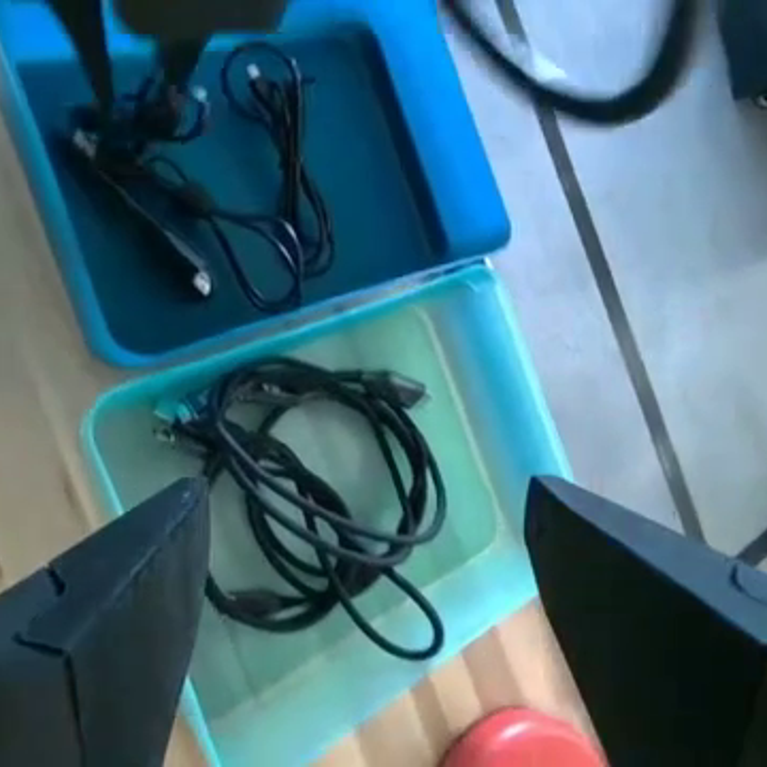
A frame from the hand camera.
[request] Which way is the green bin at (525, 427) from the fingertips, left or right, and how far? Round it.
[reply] My estimate is 5 inches to the right.
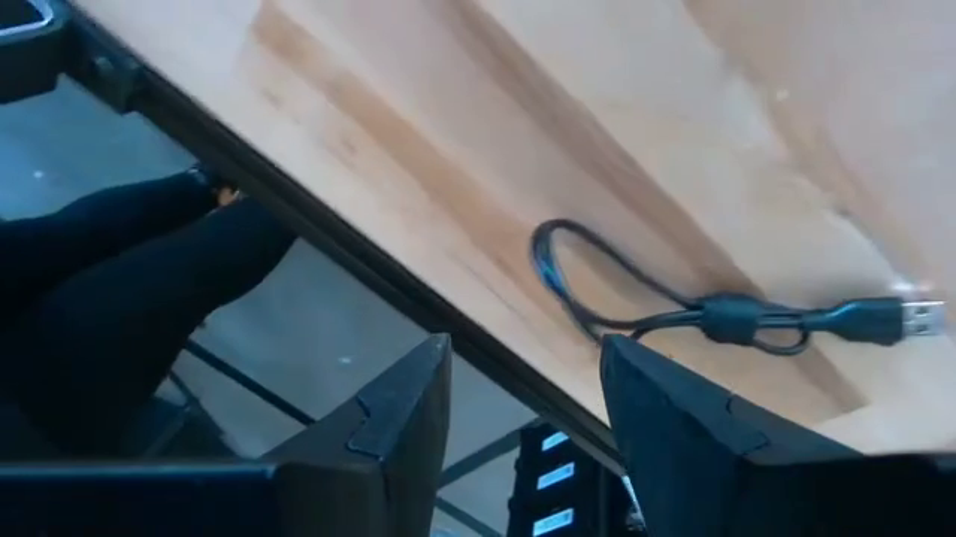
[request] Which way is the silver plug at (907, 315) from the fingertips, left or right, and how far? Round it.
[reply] My estimate is 6 inches to the right.
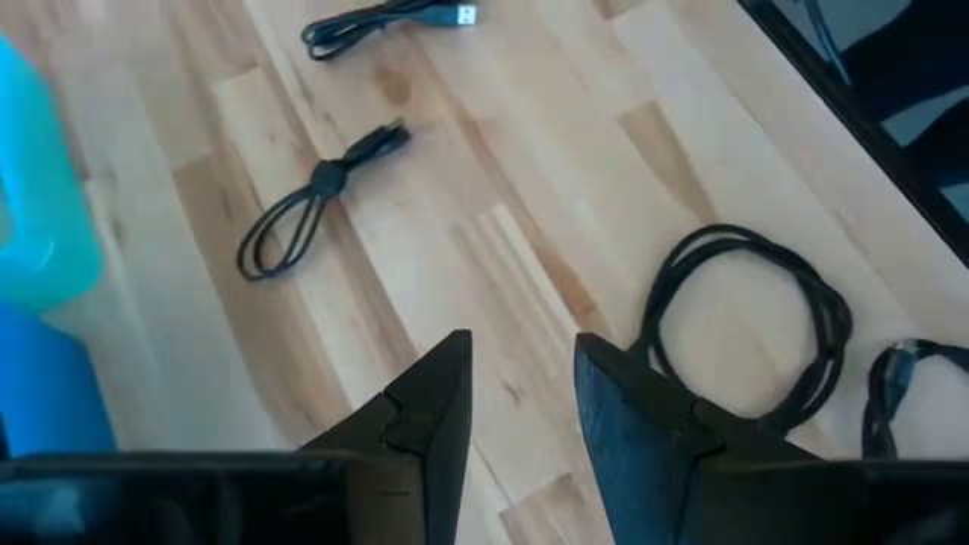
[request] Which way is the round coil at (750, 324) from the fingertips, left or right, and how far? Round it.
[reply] My estimate is 6 inches to the right.
